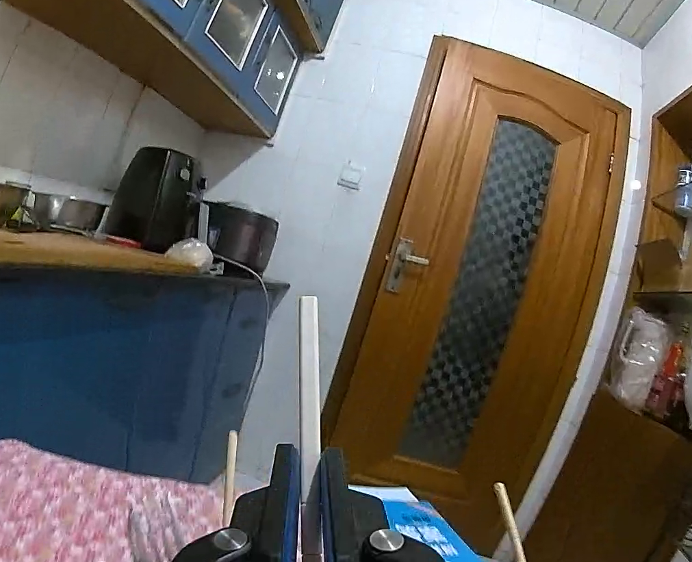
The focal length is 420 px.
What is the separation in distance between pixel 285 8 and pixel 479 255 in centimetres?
109.5

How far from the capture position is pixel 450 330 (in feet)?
4.61

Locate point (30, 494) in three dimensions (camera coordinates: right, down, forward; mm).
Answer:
(-305, 193, 281)

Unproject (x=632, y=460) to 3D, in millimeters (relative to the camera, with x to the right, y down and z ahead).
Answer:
(829, 460, 913)

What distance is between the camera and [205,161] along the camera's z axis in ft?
5.30

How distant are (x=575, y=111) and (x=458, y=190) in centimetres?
63.9

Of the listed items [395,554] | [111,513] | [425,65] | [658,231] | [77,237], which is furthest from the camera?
[425,65]

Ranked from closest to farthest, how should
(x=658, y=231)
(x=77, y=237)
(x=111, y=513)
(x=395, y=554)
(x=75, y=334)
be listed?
(x=395, y=554)
(x=111, y=513)
(x=75, y=334)
(x=77, y=237)
(x=658, y=231)

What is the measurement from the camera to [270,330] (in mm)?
1551

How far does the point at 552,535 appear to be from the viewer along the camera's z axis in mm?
1104

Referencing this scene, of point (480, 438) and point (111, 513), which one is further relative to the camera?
point (480, 438)

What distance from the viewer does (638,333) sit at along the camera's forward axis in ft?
3.67

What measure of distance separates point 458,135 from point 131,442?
4.488 ft

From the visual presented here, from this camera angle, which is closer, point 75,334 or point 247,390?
point 75,334

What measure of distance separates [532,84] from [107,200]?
156.8 cm

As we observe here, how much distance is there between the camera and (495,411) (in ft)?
4.56

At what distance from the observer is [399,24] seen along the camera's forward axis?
60.76 inches

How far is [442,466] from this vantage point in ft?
4.61

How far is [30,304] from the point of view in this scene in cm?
45.4

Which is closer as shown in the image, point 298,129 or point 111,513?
point 111,513

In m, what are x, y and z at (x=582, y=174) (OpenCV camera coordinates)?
(0.891, -0.433, 1.384)

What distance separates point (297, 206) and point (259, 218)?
0.816ft

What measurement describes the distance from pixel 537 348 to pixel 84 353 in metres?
1.38
